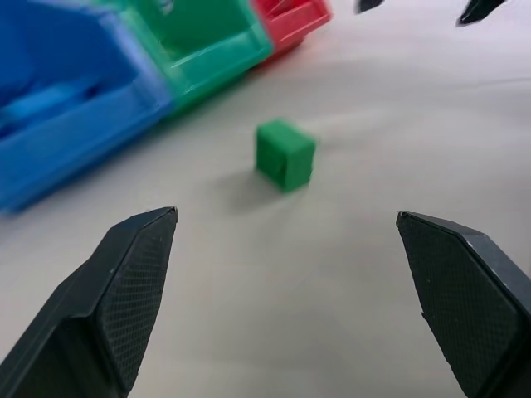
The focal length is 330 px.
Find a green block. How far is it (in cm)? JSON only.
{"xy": [284, 154], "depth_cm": 16.9}
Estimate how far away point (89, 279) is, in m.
0.061
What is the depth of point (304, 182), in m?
0.187
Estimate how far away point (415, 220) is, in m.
0.092
